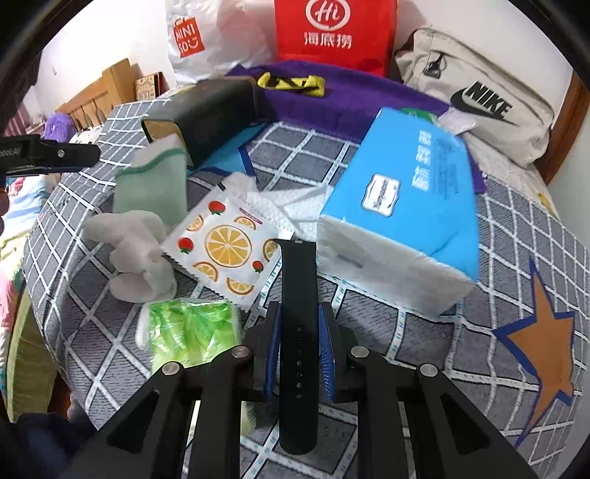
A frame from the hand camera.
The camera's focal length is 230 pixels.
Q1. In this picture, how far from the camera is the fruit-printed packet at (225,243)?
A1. 13.7 centimetres

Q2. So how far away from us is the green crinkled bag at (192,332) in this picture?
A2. 10.4 centimetres

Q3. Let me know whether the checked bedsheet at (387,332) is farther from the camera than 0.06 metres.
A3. yes

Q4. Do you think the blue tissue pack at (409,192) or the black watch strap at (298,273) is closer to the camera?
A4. the blue tissue pack

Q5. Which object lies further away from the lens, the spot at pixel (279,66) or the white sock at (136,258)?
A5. the spot at pixel (279,66)

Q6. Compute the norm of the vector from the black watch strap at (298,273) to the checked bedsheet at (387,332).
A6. 6.5 centimetres

